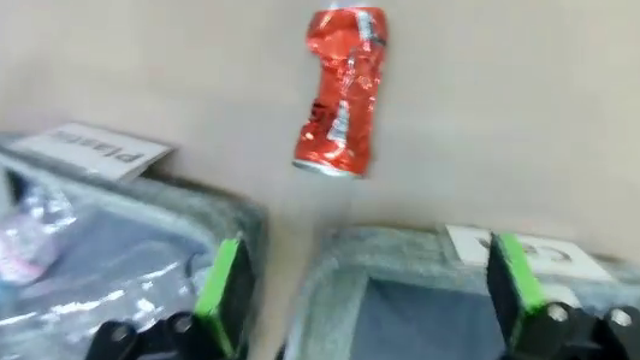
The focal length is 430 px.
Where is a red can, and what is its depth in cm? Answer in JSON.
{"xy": [339, 94], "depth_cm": 29.8}
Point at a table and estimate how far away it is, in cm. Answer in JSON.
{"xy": [552, 74], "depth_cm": 33.2}
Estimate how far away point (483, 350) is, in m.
0.306
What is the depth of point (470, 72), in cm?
33.4
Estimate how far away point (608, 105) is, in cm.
32.8
